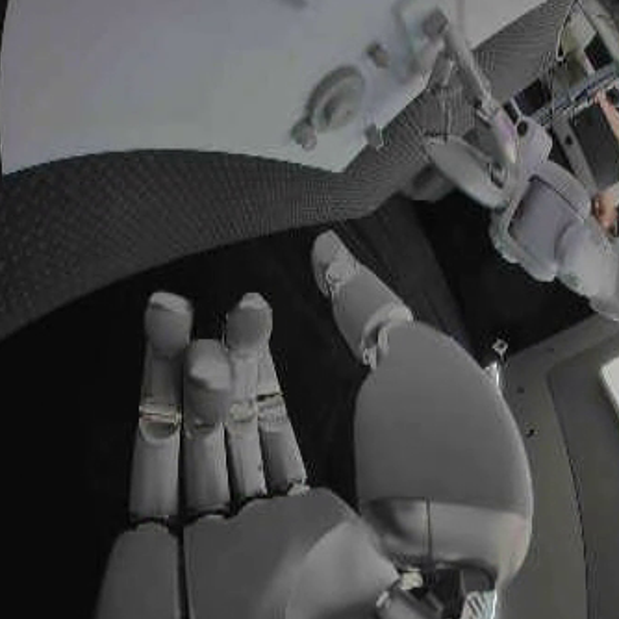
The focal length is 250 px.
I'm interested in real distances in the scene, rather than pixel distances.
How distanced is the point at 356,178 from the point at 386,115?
164 mm

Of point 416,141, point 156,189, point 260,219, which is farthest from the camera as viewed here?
point 416,141

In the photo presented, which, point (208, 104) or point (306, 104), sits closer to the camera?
point (208, 104)

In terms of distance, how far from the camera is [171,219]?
0.214m

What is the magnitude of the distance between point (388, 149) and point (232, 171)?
316 mm

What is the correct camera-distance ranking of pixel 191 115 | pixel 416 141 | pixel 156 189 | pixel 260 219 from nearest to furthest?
pixel 191 115, pixel 156 189, pixel 260 219, pixel 416 141

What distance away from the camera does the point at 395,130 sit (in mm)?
359

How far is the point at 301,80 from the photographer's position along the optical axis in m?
0.171

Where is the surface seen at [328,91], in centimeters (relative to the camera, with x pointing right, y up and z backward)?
(1.6, 14.9, -18.4)

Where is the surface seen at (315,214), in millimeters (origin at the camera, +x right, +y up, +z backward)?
(13, 158, -503)

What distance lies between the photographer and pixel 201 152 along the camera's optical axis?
0.175 metres

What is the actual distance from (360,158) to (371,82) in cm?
17.0

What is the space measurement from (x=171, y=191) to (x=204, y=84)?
3.36 inches

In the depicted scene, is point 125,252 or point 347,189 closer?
point 125,252

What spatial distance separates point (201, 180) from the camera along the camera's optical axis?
203 mm

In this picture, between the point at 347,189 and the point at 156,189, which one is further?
the point at 347,189

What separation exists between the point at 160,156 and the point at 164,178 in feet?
0.070

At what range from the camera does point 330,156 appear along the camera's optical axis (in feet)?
1.053

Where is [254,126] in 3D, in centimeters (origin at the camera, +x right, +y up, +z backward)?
(-4.5, 12.4, -18.8)

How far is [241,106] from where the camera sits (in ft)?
0.528

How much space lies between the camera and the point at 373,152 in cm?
39.6

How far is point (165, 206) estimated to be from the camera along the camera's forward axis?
0.640 ft

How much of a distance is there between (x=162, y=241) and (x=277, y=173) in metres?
0.143
